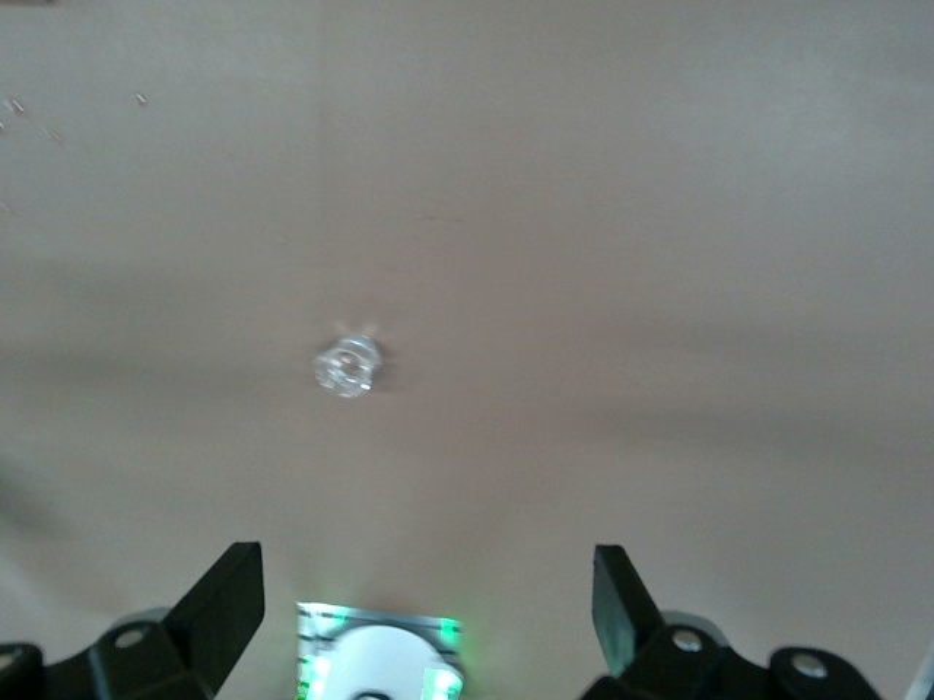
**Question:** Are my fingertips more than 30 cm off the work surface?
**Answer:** Yes.

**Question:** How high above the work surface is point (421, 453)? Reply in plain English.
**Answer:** Relative to the work surface, the height of point (421, 453) is 0.0 cm.

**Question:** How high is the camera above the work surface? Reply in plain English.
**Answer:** The lens's height over the work surface is 54.6 cm.

